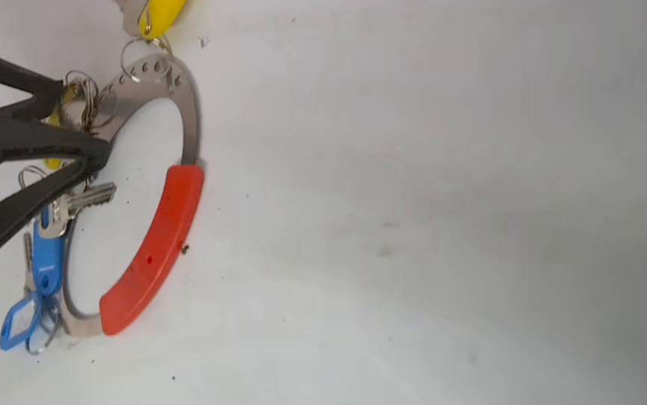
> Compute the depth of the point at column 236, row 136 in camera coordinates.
18.9 cm
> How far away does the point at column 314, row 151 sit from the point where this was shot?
17.3 cm
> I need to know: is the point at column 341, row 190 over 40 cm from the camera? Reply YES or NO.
NO
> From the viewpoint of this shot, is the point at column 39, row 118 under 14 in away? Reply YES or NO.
YES
